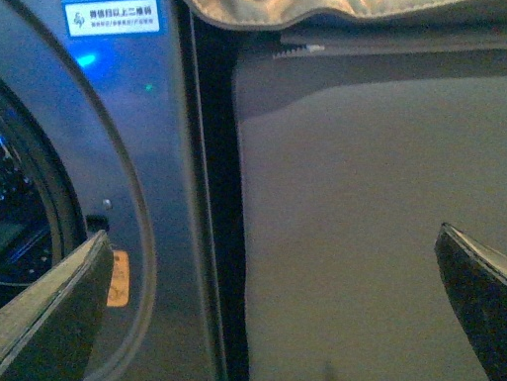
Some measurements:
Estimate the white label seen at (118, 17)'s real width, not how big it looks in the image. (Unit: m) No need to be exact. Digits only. 0.02
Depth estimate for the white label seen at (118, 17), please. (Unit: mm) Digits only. 253
